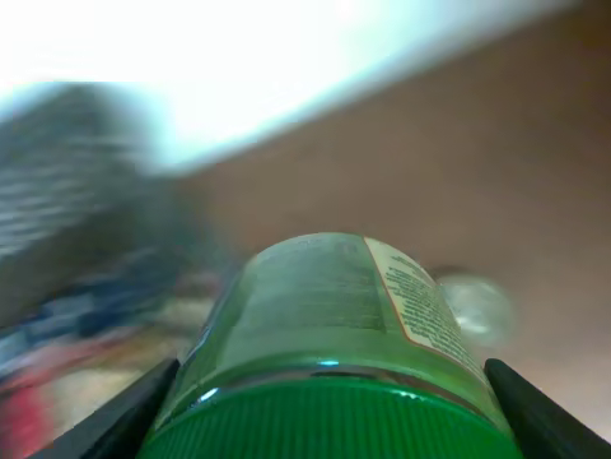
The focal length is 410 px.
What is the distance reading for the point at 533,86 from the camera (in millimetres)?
502

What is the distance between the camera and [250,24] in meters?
0.45

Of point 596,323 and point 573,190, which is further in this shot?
point 573,190

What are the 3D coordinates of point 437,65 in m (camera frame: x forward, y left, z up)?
(0.550, -0.181, 0.224)

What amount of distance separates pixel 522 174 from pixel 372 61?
248 mm

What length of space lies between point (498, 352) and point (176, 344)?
1.164ft

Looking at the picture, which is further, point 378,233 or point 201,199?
point 201,199

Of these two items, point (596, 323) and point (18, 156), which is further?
point (596, 323)

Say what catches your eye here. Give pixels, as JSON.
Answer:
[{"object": "green bottle", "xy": [327, 318]}]

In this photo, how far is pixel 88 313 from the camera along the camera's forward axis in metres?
0.49

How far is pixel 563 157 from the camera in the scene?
0.47m

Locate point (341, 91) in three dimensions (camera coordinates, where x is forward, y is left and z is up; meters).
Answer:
(0.581, -0.052, 0.195)

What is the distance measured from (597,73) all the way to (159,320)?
609mm

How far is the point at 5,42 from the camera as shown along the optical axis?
384mm

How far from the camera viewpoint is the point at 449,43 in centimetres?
55.5

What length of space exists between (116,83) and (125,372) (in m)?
0.31

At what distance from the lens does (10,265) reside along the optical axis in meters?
0.46

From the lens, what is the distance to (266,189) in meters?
0.57
